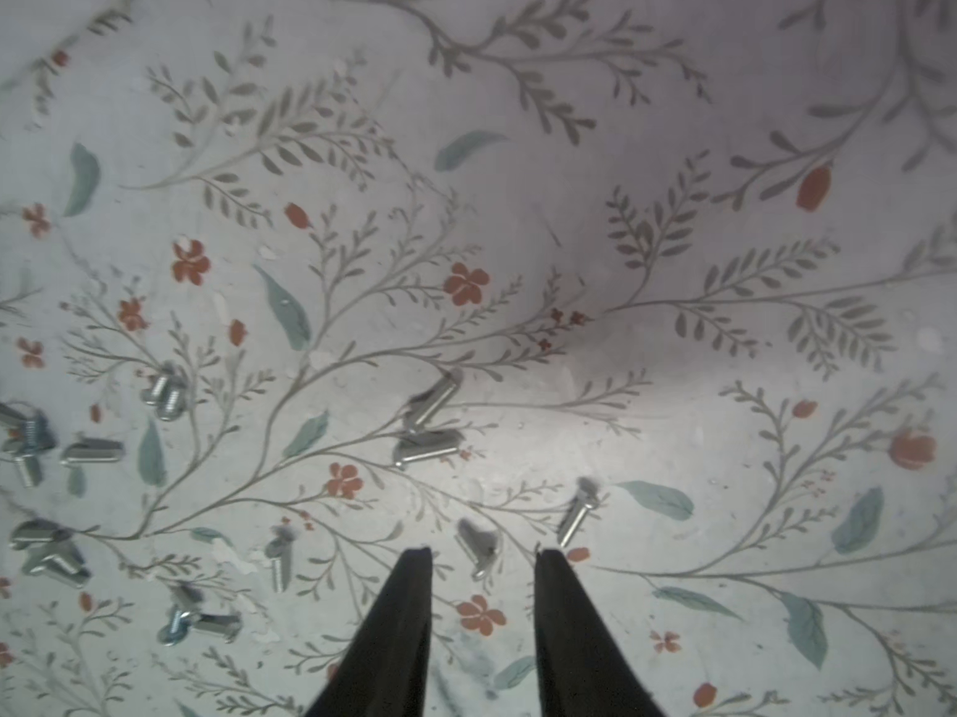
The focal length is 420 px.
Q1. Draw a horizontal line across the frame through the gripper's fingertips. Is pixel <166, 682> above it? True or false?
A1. False

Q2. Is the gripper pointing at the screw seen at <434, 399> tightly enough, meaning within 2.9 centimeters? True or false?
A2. True

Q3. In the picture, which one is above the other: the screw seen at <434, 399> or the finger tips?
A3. The screw seen at <434, 399>

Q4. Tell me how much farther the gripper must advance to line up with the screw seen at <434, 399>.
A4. About 6 centimeters

